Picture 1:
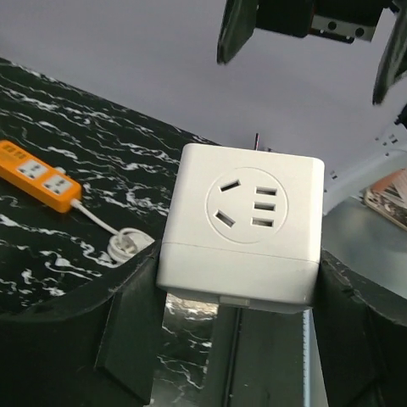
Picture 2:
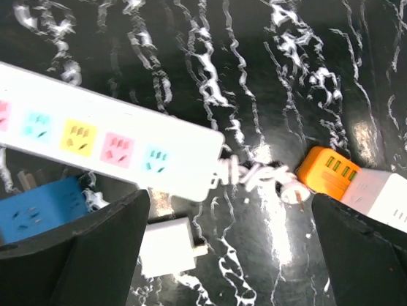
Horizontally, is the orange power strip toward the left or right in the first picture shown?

left

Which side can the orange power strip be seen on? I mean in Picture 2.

right

